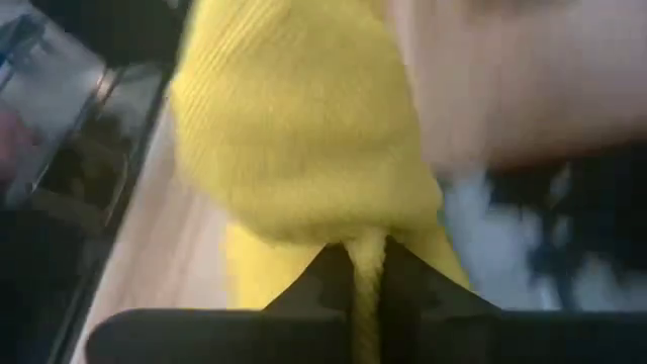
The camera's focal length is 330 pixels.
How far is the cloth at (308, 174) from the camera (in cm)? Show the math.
Actual size ≈ 5.6 cm
Edges: (217, 202), (419, 142)
Apparent size = √((419 − 217)² + (202 − 142)²) = 211 px
Depth = focal length × actual size ÷ apparent size = 330 × 5.6 ÷ 211 = 8.8 cm
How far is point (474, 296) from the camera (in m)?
0.06
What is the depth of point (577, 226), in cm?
11.1
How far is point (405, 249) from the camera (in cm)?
8.7
